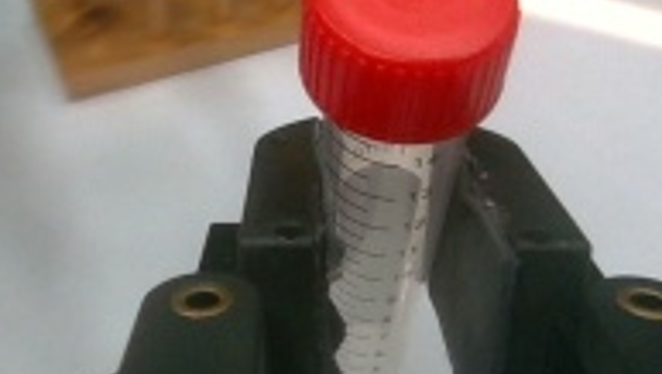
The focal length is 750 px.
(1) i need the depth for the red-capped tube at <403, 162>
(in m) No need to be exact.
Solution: 0.08
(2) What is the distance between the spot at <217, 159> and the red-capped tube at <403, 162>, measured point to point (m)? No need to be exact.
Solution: 0.23
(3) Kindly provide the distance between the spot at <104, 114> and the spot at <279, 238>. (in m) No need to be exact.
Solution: 0.26
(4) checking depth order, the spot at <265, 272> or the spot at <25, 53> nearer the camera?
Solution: spot at <265, 272>
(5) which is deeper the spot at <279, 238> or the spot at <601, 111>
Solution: spot at <601, 111>
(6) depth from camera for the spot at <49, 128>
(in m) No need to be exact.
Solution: 0.31
